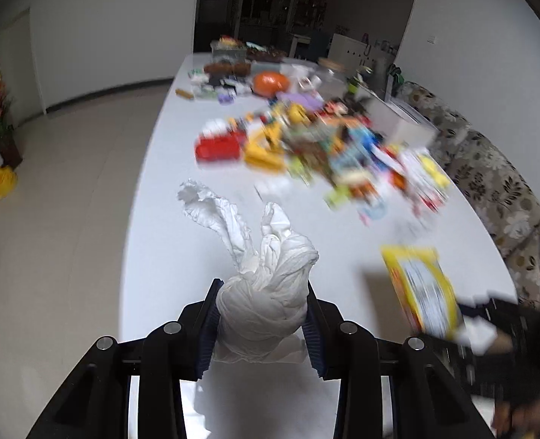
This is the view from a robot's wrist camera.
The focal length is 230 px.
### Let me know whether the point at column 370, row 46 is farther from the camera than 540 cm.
No

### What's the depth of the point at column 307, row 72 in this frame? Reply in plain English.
Close to 57.8 cm.

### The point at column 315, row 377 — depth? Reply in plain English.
Roughly 18.9 cm.

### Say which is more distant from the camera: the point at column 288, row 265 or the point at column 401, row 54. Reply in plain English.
It's the point at column 401, row 54.

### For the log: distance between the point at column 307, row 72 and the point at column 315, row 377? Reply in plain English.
Roughly 71.0 cm.

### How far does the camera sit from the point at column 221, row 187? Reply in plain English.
Looks like 33.7 cm.

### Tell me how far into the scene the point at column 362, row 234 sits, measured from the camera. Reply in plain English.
Depth: 32.3 cm.

